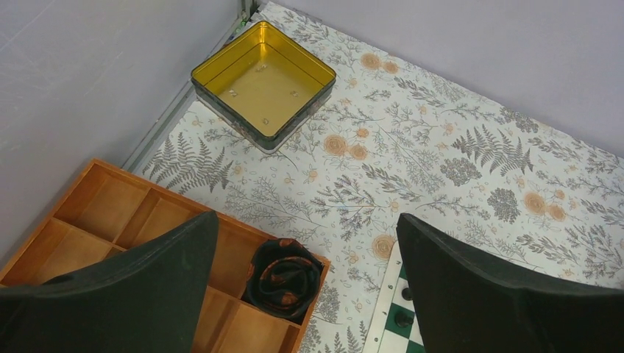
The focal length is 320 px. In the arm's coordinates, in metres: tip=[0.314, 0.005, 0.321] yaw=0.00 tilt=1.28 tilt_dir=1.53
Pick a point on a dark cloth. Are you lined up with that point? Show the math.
Dark cloth: at (285, 268)
Going straight down, the gripper lands at: (282, 278)
Offset right in the image: about 0.003 m
Offset up in the image: about 0.013 m
Image right, in the arm's axes = (cos(yaw), sin(yaw)) = (cos(0.00), sin(0.00)) = (1.000, 0.000)
Image up, in the arm's axes = (-sin(yaw), cos(yaw)) = (0.000, 1.000)
Move = offset right * image right + offset up * image up = 0.003 * (1.000, 0.000) + 0.013 * (0.000, 1.000) = (0.003, 0.013) m
Target = tip + move = (0.314, 0.005) + (0.003, 0.013) = (0.317, 0.018) m
Length of the move = sqrt(0.003^2 + 0.013^2) = 0.013 m
Lined up (within 0.02 m)? 0.013 < 0.02, so yes
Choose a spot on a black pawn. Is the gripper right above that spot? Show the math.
Black pawn: at (404, 320)
Going straight down, the gripper lands at: (282, 278)
Offset right in the image: about 0.173 m
Offset up in the image: about -0.048 m
Image right, in the arm's axes = (cos(yaw), sin(yaw)) = (cos(0.00), sin(0.00)) = (1.000, 0.000)
Image up, in the arm's axes = (-sin(yaw), cos(yaw)) = (0.000, 1.000)
Move = offset right * image right + offset up * image up = 0.173 * (1.000, 0.000) + (-0.048) * (0.000, 1.000) = (0.173, -0.048) m
Target = tip + move = (0.314, 0.005) + (0.173, -0.048) = (0.487, -0.043) m
Length of the move = sqrt(0.173^2 + (-0.048)^2) = 0.180 m
Lined up (within 0.02 m)? 0.180 >= 0.02, so no
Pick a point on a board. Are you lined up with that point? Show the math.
Board: at (391, 338)
Going straight down, the gripper lands at: (282, 278)
Offset right in the image: about 0.152 m
Offset up in the image: about -0.071 m
Image right, in the arm's axes = (cos(yaw), sin(yaw)) = (cos(0.00), sin(0.00)) = (1.000, 0.000)
Image up, in the arm's axes = (-sin(yaw), cos(yaw)) = (0.000, 1.000)
Move = offset right * image right + offset up * image up = 0.152 * (1.000, 0.000) + (-0.071) * (0.000, 1.000) = (0.152, -0.071) m
Target = tip + move = (0.314, 0.005) + (0.152, -0.071) = (0.466, -0.066) m
Length of the move = sqrt(0.152^2 + (-0.071)^2) = 0.168 m
Lined up (within 0.02 m)? 0.168 >= 0.02, so no
